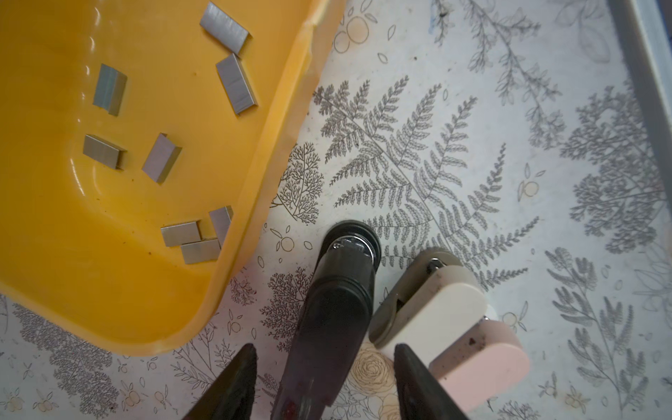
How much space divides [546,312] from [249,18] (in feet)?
0.769

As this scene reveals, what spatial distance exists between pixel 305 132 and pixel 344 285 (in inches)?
3.67

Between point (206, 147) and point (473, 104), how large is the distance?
15.7 centimetres

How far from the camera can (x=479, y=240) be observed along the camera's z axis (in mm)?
142

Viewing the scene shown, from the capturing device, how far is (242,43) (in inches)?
5.24

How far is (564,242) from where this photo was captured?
0.138 metres

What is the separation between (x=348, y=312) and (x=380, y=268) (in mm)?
68

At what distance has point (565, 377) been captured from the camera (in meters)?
0.147

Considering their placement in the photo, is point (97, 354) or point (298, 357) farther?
point (97, 354)

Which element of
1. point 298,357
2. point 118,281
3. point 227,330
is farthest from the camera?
point 227,330

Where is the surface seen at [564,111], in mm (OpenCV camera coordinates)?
(118, -47, 130)

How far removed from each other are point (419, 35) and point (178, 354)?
25.8cm

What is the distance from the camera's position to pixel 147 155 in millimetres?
153

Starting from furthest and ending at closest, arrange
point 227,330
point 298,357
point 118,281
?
point 227,330 → point 118,281 → point 298,357

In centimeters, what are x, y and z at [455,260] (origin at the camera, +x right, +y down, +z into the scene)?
(6.7, 2.7, 13.5)

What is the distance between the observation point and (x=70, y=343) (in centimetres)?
18.7

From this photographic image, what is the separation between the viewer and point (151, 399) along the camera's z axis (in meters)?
0.185

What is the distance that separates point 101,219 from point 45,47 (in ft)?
0.312

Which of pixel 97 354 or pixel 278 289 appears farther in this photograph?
pixel 97 354

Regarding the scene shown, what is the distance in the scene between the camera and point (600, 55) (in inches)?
4.93

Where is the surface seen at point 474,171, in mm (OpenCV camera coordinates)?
(78, -20, 137)

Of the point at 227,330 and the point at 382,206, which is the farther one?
the point at 227,330

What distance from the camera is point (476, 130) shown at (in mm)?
135
